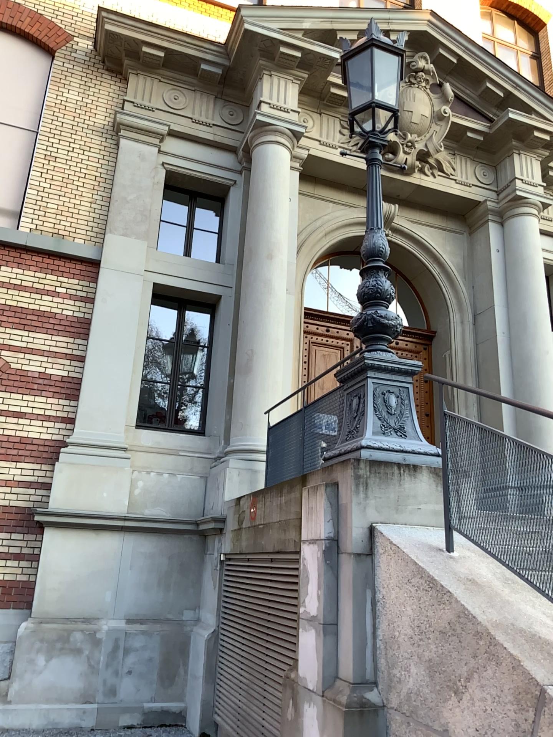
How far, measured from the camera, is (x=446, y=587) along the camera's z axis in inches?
114

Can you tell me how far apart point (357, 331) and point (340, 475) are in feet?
3.91

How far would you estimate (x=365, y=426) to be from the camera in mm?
4074

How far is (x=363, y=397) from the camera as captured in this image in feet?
13.7

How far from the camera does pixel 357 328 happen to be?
4555 millimetres

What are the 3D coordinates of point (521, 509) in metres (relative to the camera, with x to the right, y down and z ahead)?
(1.18, 0.71, 2.92)

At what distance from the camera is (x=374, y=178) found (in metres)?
4.78

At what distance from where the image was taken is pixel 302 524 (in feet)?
12.8

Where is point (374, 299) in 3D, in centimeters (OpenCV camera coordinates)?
(73, -45, 450)

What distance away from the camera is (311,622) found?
353 cm

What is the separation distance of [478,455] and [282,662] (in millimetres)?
2285

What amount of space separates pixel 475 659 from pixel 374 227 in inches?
124

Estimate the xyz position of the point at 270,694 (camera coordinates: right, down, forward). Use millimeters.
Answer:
(-34, 2460, 4508)

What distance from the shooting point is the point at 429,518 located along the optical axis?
3.67m

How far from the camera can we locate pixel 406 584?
321cm
